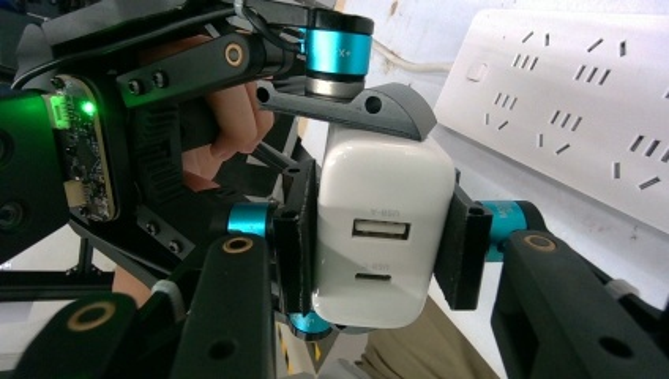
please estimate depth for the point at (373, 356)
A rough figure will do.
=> Around 50 centimeters.
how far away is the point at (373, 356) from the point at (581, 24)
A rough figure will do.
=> About 47 centimeters apart.
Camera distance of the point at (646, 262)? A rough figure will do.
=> It's roughly 17 centimeters from the lens.
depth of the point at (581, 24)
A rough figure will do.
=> It's about 19 centimeters away.
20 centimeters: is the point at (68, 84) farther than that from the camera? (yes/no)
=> no
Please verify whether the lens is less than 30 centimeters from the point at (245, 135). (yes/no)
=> yes
